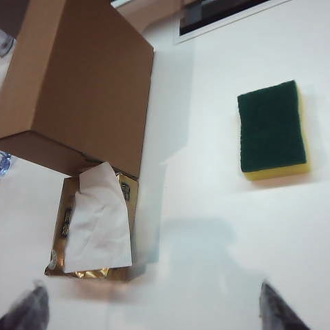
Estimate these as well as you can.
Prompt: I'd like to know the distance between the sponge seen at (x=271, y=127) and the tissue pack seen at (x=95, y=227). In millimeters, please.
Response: 244 mm or so.

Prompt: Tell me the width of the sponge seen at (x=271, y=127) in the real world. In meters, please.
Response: The sponge seen at (x=271, y=127): about 0.067 m.

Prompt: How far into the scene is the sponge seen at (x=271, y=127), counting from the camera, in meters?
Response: Estimated at 0.353 m.

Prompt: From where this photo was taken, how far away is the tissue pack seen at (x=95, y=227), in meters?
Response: 0.391 m, roughly.

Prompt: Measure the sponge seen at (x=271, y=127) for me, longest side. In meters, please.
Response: That's around 0.107 m.

